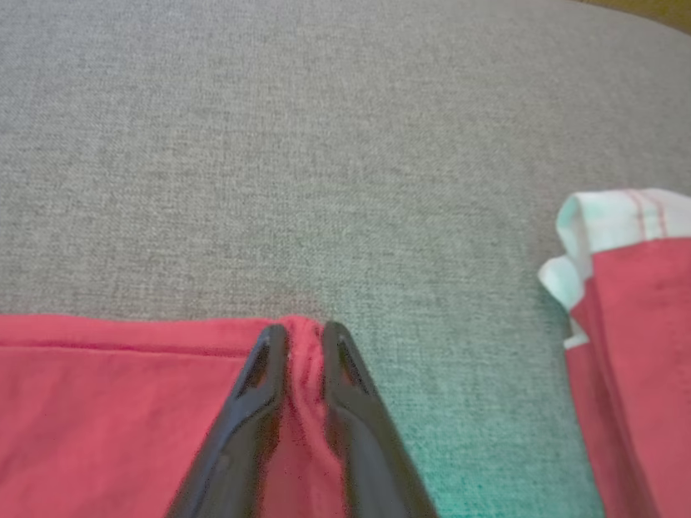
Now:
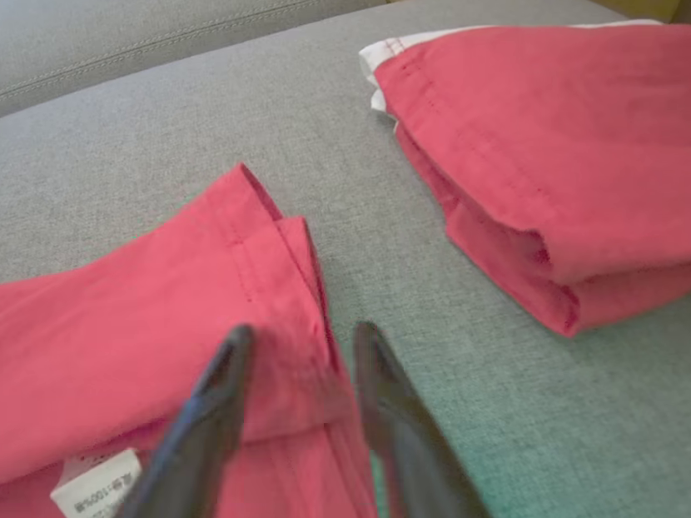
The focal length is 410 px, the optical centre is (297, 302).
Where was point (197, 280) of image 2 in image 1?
out of view
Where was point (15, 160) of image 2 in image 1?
out of view
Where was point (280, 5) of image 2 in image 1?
out of view
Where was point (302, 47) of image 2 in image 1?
[425, 48]
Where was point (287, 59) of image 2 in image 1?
[398, 68]
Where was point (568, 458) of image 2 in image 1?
out of view
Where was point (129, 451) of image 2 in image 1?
out of view
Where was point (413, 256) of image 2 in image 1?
out of view
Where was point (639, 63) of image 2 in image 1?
out of view
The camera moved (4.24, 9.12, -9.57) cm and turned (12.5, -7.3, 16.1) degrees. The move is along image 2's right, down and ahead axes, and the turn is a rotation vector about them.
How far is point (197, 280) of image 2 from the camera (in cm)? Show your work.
Match in image 1: out of view, so can't triangulate
Depth ≈ 13.8 cm
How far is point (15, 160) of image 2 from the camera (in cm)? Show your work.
Match in image 1: out of view, so can't triangulate
Depth ≈ 23.7 cm
